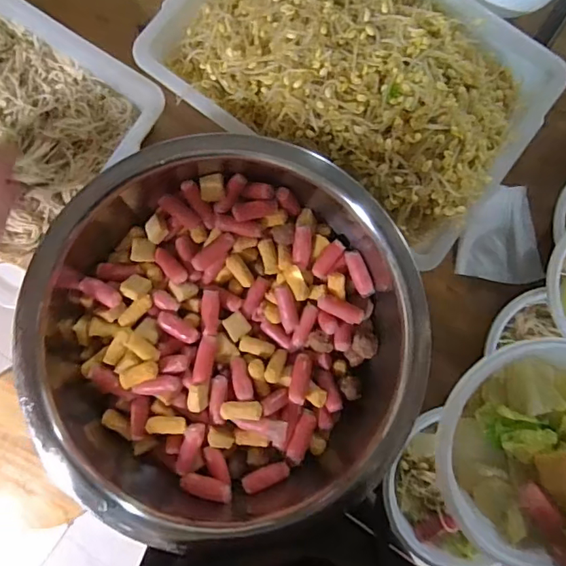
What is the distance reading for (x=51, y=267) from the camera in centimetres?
47.3

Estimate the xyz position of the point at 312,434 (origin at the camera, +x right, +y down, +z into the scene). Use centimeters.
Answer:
(3.0, 15.3, 54.5)

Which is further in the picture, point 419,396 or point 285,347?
point 285,347

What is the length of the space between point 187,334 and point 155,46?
30.9 cm

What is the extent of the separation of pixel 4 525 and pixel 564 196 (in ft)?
4.879

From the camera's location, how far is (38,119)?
1.778 feet

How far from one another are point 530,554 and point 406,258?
250 mm

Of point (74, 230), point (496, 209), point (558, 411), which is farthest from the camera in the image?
point (496, 209)

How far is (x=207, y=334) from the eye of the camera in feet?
1.775

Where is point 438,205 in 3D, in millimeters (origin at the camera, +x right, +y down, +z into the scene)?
(159, -82, 513)

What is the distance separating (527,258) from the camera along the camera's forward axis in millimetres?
600

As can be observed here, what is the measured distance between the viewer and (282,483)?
55.4cm

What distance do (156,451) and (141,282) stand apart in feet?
0.578

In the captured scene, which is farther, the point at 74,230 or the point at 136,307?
the point at 136,307

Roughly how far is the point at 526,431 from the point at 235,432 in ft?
0.928

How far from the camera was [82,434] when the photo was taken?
540 millimetres

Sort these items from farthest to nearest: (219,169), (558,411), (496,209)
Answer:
(496,209), (219,169), (558,411)

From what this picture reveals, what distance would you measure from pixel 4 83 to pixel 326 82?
35.2 centimetres

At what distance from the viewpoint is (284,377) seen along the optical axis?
547mm

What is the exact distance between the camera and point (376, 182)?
1.656 feet

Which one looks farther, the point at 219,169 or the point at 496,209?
the point at 496,209

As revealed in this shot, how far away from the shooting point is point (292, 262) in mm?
550

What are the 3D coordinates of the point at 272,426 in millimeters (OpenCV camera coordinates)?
(-11, 145, 539)
